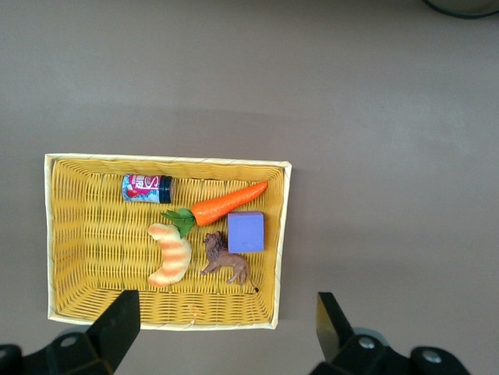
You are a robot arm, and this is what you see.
- the yellow basket @ [79, 167] width across: 15.1 inches.
- lens-to-yellow basket @ [79, 167] distance: 19.7 inches.
